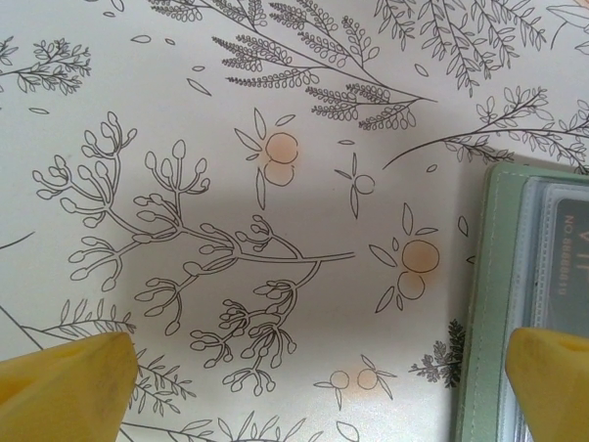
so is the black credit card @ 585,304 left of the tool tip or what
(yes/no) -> No
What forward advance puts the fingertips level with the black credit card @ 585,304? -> The remaining forward travel before the fingers are even with the black credit card @ 585,304 is 0.024 m.
